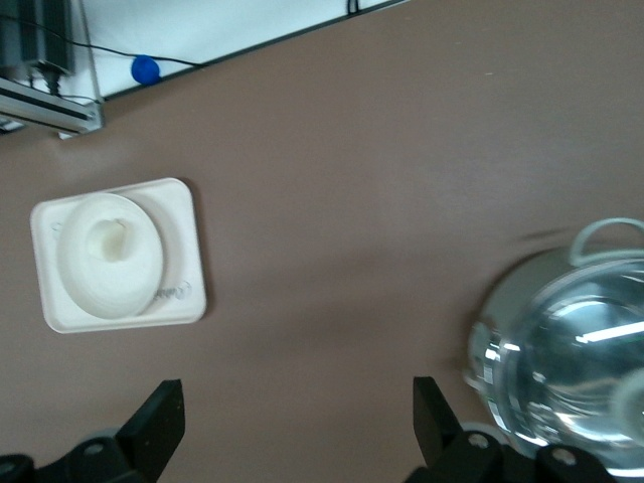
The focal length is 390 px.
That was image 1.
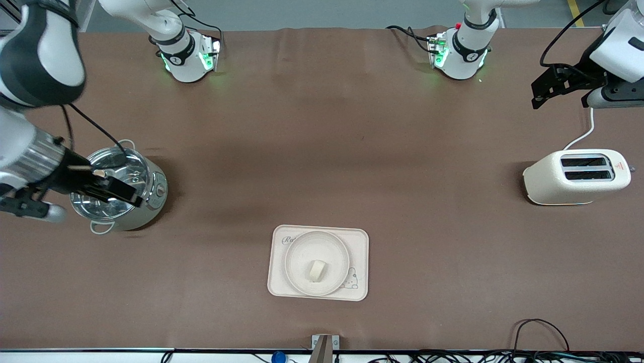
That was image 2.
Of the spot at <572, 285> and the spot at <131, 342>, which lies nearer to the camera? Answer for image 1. The spot at <572, 285>
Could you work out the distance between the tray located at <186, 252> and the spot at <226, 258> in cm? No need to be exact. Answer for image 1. 7 cm
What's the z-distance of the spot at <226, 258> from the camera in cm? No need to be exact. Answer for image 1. 58 cm
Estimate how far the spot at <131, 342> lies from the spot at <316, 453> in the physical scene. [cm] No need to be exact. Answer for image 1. 34 cm
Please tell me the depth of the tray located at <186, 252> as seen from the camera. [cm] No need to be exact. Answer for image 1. 59 cm
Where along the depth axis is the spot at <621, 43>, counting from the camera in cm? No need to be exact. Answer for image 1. 44 cm
